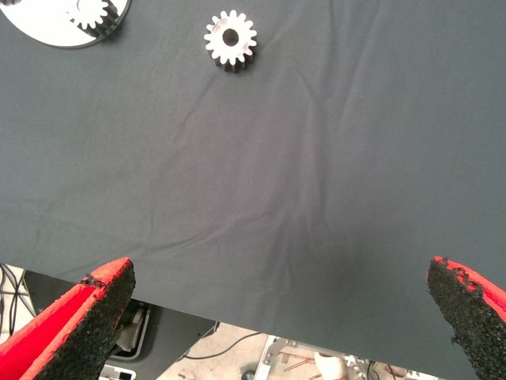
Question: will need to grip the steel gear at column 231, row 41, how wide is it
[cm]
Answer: around 4.5cm

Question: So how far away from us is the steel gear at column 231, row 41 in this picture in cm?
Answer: around 30.7cm

